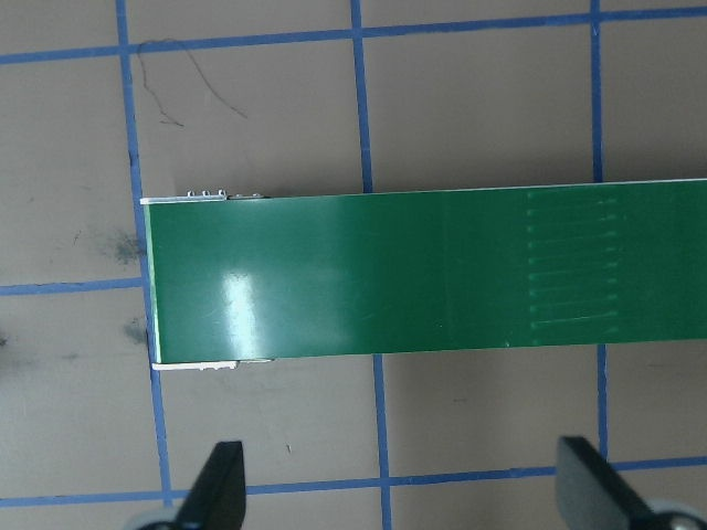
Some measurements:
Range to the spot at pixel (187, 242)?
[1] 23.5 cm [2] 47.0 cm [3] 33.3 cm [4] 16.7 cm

2

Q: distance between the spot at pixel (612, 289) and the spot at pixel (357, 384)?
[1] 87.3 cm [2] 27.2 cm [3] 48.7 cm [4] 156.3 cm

2

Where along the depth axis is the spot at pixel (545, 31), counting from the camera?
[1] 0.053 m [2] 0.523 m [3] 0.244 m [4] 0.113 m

2

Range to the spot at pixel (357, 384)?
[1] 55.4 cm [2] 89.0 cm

1

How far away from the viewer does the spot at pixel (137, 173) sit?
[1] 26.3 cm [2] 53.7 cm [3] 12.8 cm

2

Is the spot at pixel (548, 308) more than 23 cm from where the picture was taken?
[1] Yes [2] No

1

